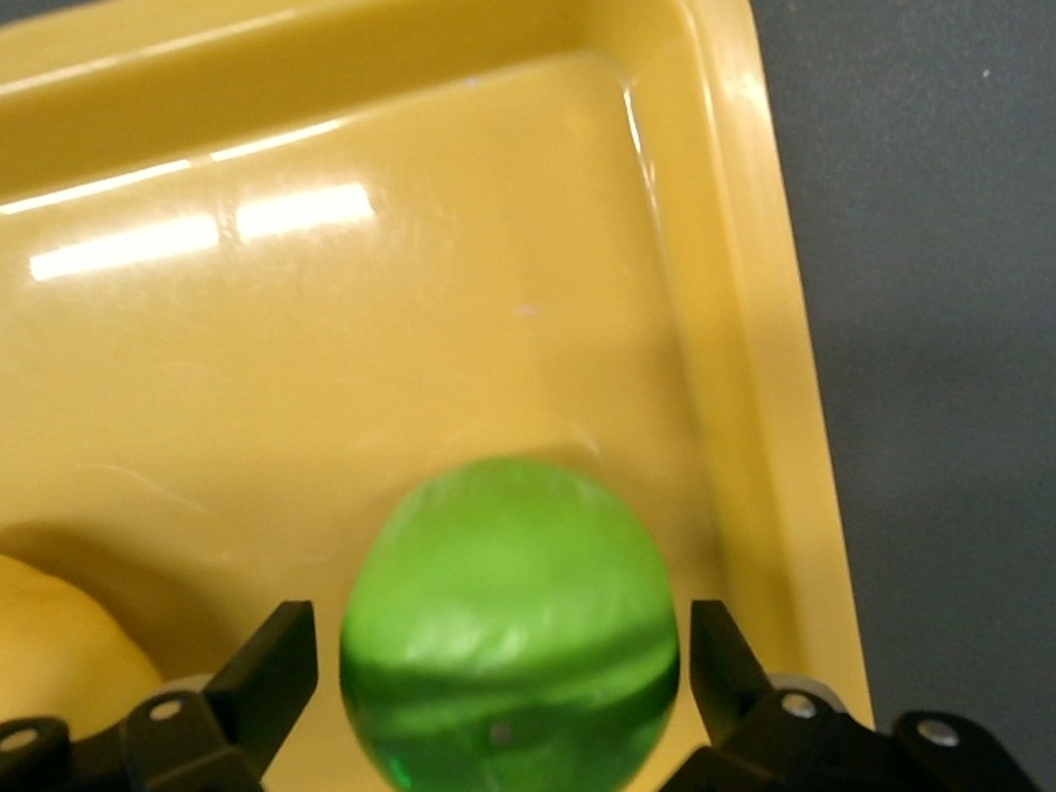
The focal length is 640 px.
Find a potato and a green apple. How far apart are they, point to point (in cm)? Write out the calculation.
Potato: pixel (50, 636), depth ≈ 14.2 cm
Green apple: pixel (512, 629), depth ≈ 12.0 cm
Offset across the image ≈ 10.5 cm
Depth offset = 14.2 - 12.0 = 2.2 cm
Total distance = sqrt(offset across the image^2 + depth offset^2) = sqrt(10.5^2 + 2.2^2) = 10.7 cm
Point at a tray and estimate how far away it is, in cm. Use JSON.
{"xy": [330, 365], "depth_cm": 17.2}
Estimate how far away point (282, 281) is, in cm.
16.9
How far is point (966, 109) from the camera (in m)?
0.16
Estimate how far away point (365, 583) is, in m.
0.13
